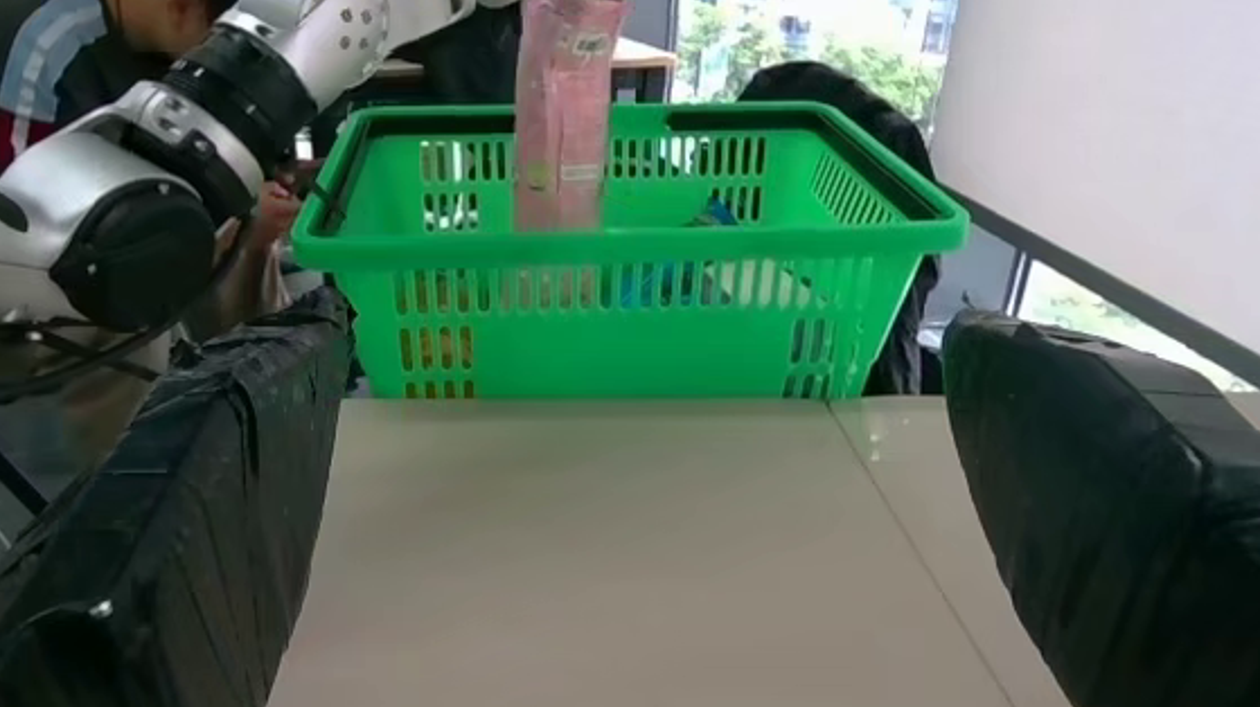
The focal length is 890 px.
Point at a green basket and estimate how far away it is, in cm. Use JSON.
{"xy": [776, 302], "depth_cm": 54.5}
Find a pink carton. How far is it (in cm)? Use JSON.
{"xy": [571, 25], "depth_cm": 46.0}
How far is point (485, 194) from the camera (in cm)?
75.9
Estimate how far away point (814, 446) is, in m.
0.533
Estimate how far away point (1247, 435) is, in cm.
6.6
